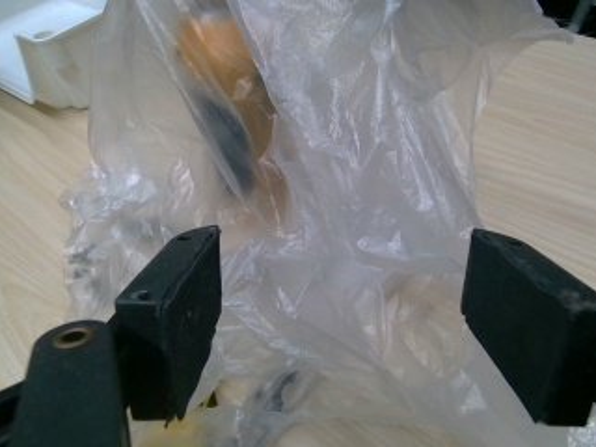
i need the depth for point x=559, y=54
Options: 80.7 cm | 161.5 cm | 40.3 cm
40.3 cm
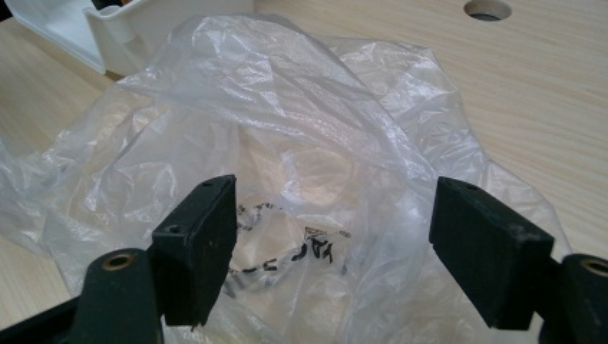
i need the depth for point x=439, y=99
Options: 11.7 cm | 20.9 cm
20.9 cm
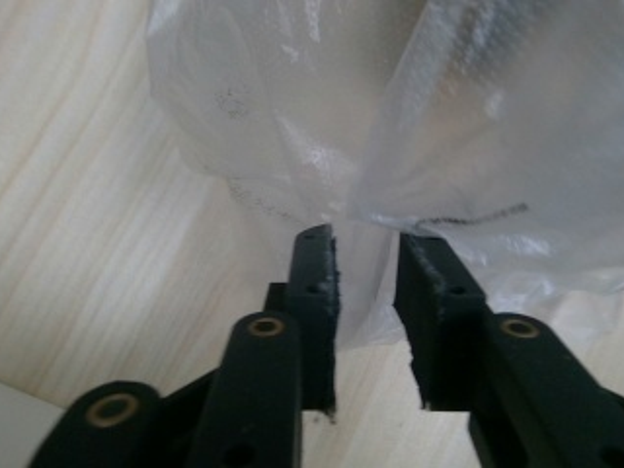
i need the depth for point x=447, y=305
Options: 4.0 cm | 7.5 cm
7.5 cm
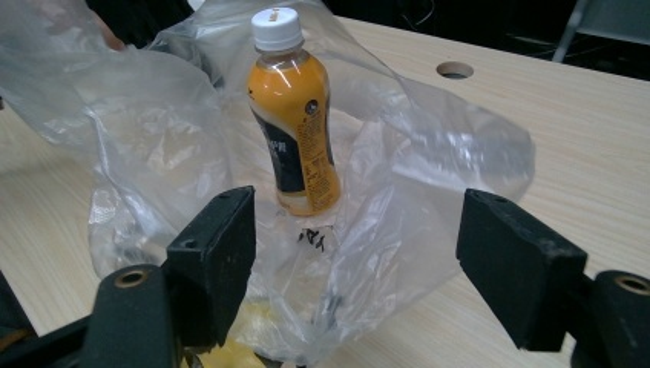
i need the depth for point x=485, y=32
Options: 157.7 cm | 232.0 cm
157.7 cm
